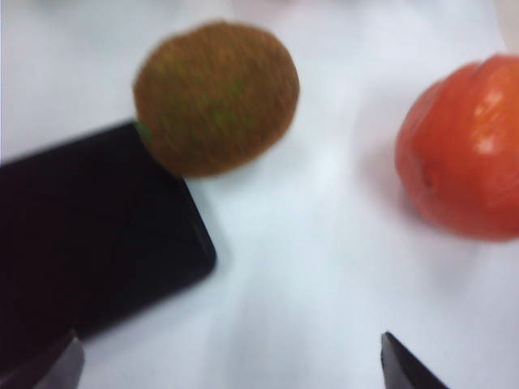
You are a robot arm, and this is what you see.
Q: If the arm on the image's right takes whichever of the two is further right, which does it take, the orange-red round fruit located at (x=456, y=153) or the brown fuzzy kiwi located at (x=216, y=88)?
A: the orange-red round fruit
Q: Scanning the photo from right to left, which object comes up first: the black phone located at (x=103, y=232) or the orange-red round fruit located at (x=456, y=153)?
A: the orange-red round fruit
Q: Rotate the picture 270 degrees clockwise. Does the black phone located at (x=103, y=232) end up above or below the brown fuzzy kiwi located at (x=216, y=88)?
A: below
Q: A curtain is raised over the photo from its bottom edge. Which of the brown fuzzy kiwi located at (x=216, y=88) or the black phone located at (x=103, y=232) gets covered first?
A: the black phone
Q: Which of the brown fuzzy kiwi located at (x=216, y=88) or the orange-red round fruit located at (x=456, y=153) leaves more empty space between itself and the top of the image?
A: the orange-red round fruit
